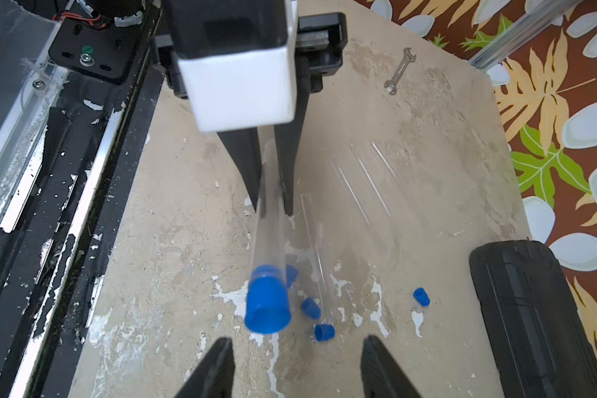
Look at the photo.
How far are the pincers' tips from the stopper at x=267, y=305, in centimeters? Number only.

1.8

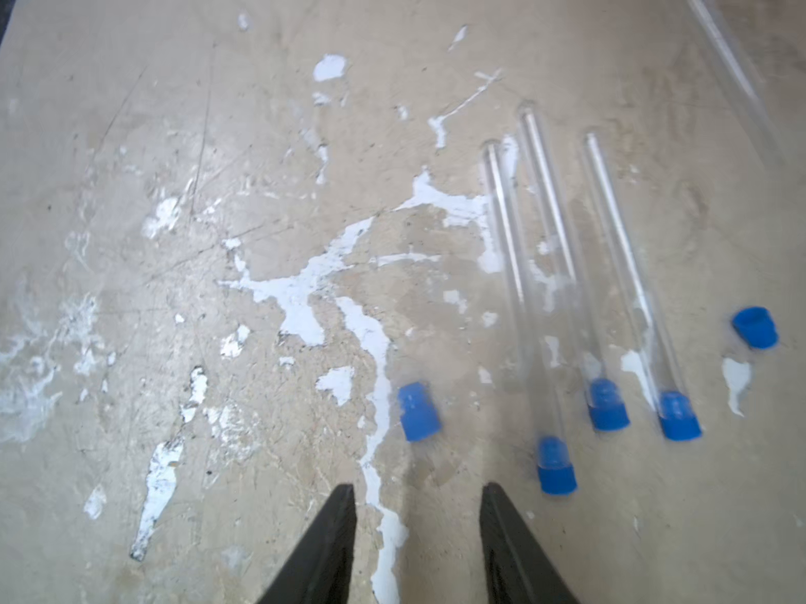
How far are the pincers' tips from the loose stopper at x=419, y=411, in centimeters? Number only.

5.8

